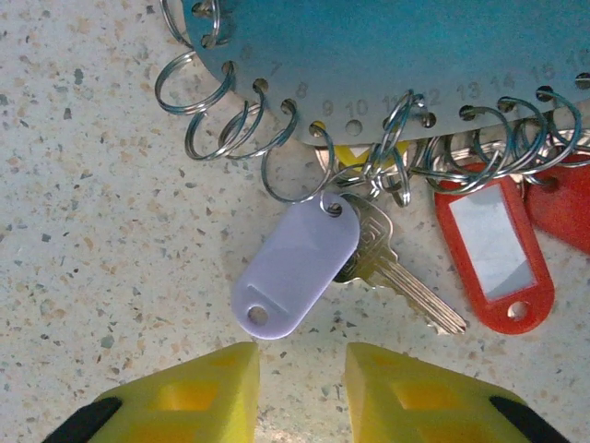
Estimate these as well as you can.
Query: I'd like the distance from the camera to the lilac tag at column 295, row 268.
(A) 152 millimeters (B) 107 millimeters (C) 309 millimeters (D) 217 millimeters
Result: B
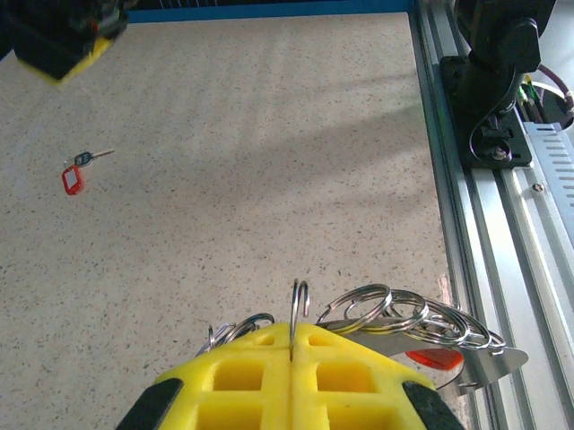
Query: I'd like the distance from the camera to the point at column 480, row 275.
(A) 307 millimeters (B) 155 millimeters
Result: A
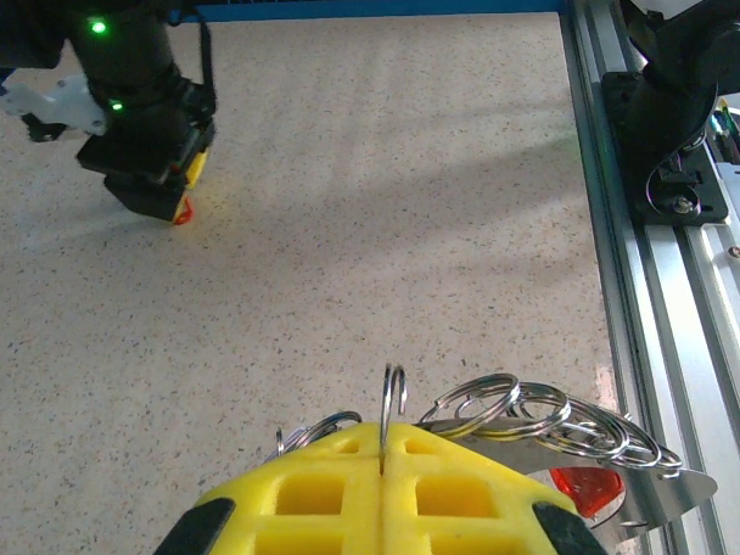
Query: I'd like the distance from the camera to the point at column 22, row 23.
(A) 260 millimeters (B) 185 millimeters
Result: A
